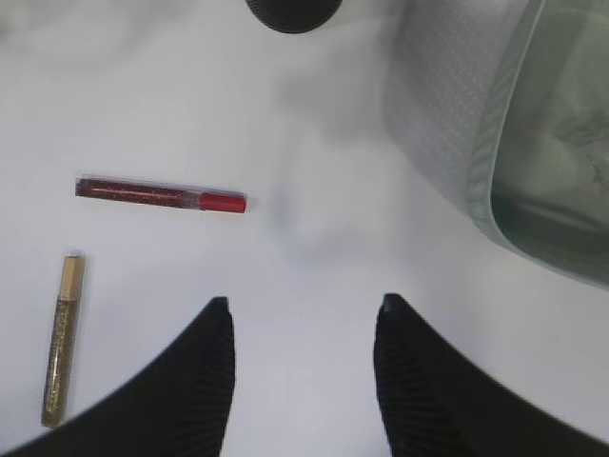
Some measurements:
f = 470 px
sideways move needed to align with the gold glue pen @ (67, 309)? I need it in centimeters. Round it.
17 to the left
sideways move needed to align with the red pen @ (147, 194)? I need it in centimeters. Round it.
11 to the left
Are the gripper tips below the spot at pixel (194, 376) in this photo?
no
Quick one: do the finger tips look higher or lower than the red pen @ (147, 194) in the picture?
lower
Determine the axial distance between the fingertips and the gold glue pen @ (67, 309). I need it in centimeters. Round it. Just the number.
20
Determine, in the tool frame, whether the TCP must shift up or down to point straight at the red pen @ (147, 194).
down
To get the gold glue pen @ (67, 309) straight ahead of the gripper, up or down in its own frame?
down
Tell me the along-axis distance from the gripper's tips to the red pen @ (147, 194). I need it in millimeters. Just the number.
228
